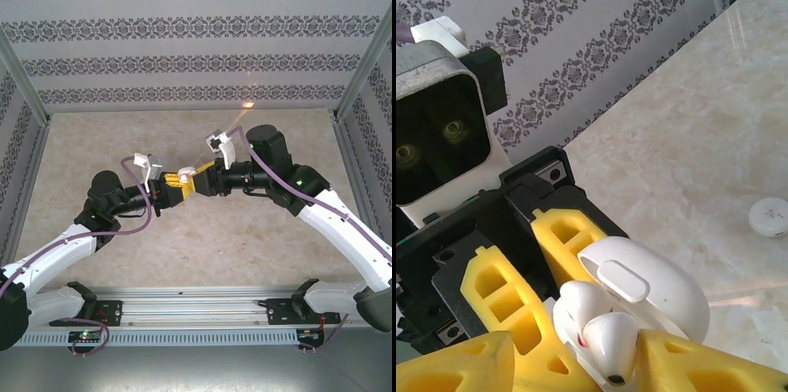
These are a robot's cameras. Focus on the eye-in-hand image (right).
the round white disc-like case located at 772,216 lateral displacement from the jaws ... right: 23.0 centimetres
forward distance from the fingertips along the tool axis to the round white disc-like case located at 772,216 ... 29.6 centimetres
